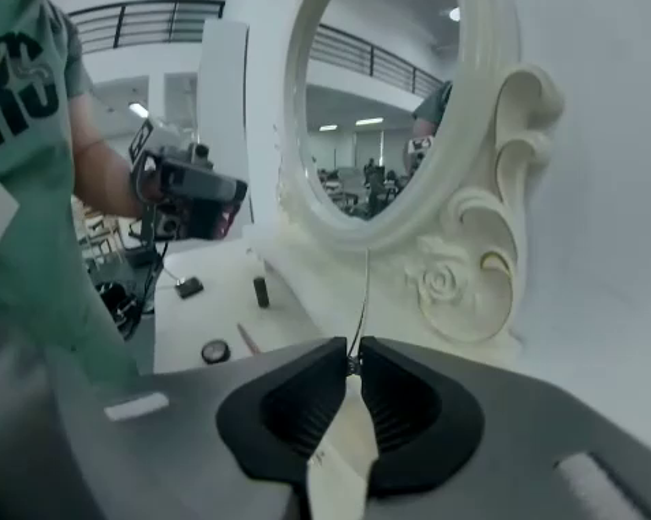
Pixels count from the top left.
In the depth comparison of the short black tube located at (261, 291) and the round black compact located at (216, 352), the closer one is the round black compact.
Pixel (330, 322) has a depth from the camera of 31.1 cm.
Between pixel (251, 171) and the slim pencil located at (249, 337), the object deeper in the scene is pixel (251, 171).
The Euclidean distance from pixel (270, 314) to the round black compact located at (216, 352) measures 13.5 cm.
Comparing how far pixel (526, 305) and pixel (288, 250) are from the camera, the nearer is pixel (526, 305).
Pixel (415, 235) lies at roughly 23.9 cm from the camera.
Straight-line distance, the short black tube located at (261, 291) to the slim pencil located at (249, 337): 9.9 cm.
